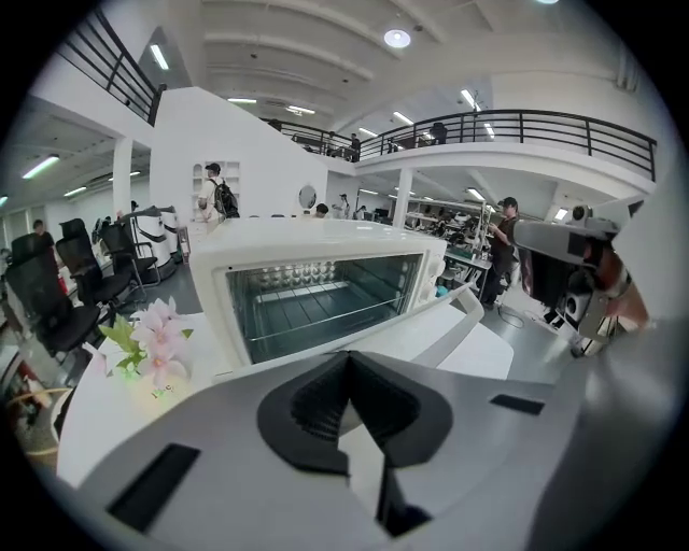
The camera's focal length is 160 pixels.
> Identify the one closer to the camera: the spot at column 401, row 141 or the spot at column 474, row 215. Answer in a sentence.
The spot at column 474, row 215 is nearer.
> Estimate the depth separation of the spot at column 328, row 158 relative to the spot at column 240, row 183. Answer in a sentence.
My estimate is 177 centimeters.
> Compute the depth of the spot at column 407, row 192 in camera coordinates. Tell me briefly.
Maybe 383 centimeters.
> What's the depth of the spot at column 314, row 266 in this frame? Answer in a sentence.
It's 45 centimeters away.
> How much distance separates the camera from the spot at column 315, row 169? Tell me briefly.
Estimated at 346 centimeters.
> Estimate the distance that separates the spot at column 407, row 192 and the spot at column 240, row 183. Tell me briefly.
Roughly 391 centimeters.
